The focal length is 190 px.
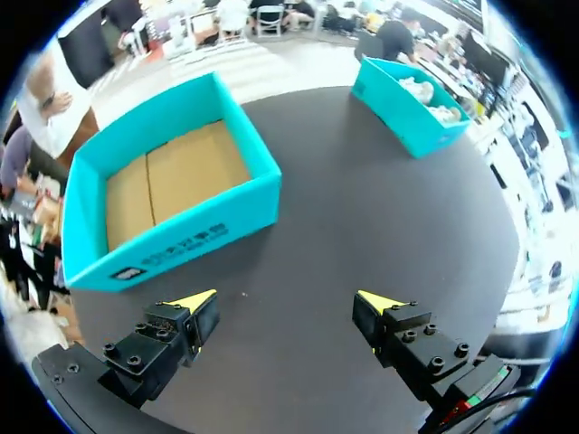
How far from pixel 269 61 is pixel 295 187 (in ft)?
8.461

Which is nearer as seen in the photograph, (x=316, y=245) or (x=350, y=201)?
(x=316, y=245)

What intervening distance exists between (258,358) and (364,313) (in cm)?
24.8

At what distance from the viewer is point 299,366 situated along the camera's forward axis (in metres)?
0.249

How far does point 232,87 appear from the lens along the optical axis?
159.1 centimetres

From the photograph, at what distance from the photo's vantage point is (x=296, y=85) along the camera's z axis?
1671mm

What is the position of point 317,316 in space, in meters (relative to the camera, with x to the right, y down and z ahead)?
(0.049, 0.153, 0.281)

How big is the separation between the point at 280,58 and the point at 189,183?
270.8cm

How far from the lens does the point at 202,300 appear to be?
0.305 ft

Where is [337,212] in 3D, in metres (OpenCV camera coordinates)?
(0.092, -0.017, 0.343)

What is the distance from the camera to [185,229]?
0.191 metres

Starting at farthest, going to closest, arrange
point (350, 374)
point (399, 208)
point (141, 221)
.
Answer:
1. point (399, 208)
2. point (141, 221)
3. point (350, 374)

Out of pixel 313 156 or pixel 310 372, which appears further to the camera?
pixel 313 156

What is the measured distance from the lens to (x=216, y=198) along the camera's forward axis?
181mm

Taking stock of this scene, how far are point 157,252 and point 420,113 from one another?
0.585 m

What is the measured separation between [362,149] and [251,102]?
30.9cm

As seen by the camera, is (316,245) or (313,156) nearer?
(316,245)

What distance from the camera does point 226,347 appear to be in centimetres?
25.0

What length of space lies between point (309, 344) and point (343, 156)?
374 millimetres

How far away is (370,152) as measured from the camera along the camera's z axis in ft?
1.320

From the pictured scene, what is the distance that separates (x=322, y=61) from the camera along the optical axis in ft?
6.637

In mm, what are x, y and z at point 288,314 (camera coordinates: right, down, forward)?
(1, 147, 279)

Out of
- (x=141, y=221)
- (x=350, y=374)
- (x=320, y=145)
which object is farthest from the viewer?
(x=320, y=145)
